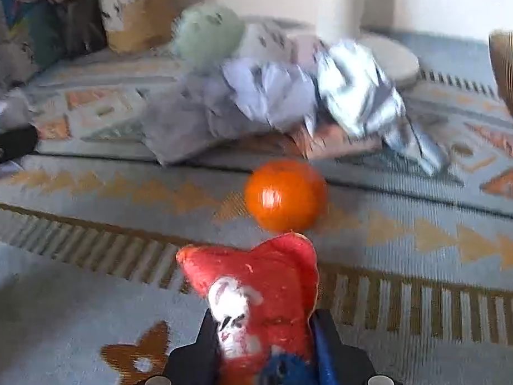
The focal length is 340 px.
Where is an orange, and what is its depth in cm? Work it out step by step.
Position in the image: (285, 195)
Edges: (243, 195), (326, 195)
Size in pixels = 326 - 243 = 83 px
Actual size: about 3.8 cm
Depth = focal length * actual size / size in pixels = 340 * 3.8 / 83 = 15.6 cm
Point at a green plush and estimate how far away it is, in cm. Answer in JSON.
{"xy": [207, 29], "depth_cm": 18.0}
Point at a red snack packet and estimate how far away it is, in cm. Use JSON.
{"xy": [260, 349], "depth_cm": 9.1}
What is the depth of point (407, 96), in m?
0.262
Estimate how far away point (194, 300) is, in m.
0.144
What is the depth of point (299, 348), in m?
0.095
